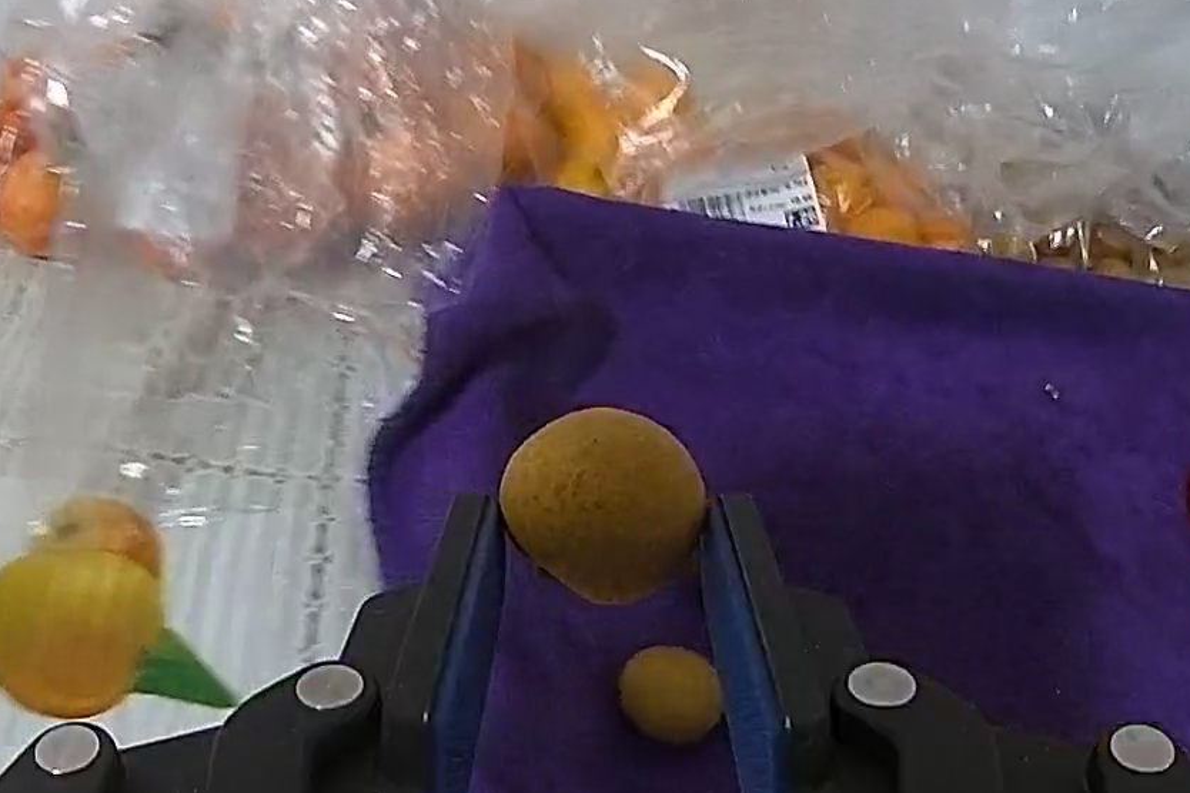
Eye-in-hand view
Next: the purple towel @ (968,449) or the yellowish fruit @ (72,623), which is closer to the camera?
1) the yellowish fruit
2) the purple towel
1)
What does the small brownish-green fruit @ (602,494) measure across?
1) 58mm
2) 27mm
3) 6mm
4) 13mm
2)
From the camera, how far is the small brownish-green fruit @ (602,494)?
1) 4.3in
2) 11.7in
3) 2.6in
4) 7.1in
1)
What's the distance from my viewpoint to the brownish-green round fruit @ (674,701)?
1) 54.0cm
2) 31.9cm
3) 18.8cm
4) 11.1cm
3)
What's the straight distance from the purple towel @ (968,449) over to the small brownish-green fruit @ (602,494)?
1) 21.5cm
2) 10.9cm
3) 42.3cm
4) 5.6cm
1)
